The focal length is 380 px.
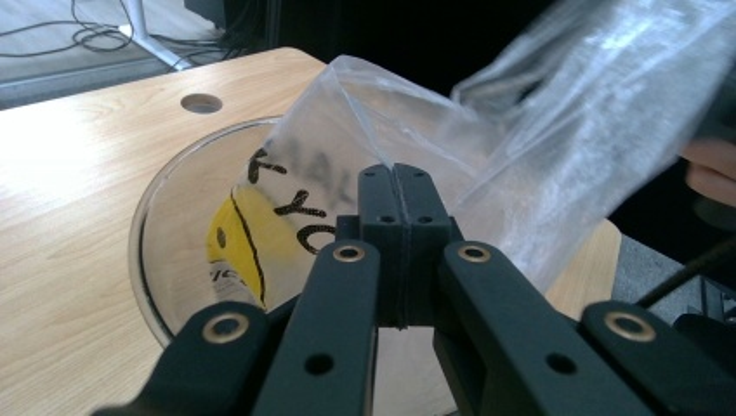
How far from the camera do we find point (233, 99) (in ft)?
1.635

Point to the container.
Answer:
(164, 226)

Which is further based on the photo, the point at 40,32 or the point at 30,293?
the point at 40,32

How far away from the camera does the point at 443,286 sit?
77 mm

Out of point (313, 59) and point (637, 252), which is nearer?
point (313, 59)

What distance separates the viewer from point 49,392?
0.221 m

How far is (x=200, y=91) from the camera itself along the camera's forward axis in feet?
1.627

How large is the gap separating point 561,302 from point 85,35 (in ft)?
7.194

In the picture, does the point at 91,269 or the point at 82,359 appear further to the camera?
the point at 91,269

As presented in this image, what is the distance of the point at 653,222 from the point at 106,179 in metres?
1.314

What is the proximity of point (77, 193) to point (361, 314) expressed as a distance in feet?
1.221

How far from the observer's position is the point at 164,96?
46.7 centimetres

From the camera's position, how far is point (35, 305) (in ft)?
0.834

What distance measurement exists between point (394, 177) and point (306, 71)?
21.45 inches

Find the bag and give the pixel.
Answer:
[521,130]

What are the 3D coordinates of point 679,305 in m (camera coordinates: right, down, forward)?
(1.267, 0.398, 1.518)

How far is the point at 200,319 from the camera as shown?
0.061 metres

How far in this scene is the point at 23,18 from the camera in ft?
5.550

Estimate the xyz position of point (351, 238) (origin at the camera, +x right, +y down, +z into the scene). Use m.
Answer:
(-0.004, 0.007, 0.093)
